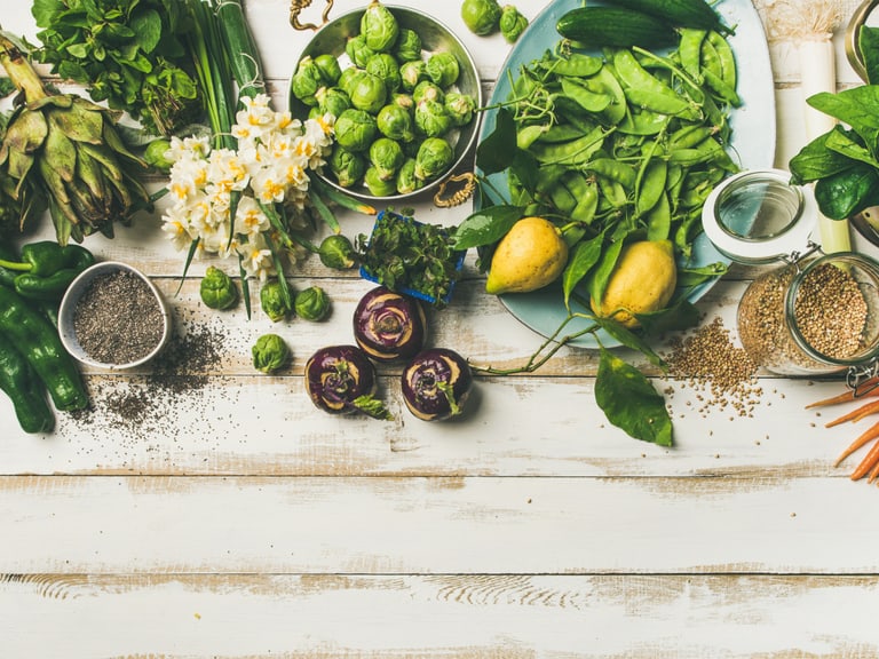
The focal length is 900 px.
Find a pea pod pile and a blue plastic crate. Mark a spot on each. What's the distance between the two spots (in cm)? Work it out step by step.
Pea pod pile: at (624, 137), depth ≈ 78.6 cm
Blue plastic crate: at (404, 288), depth ≈ 77.8 cm
Difference in the image plane ≈ 23.4 cm
Depth difference = 78.6 - 77.8 = 0.8 cm
Total distance = sqrt(difference in the image plane^2 + depth difference^2) = sqrt(23.4^2 + 0.8^2) = 23.4 cm
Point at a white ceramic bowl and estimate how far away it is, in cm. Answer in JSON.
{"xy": [76, 299], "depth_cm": 81.7}
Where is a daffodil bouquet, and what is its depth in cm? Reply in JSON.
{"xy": [245, 185], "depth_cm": 75.2}
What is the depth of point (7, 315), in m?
0.82
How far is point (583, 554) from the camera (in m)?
0.85
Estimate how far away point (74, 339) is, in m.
0.82
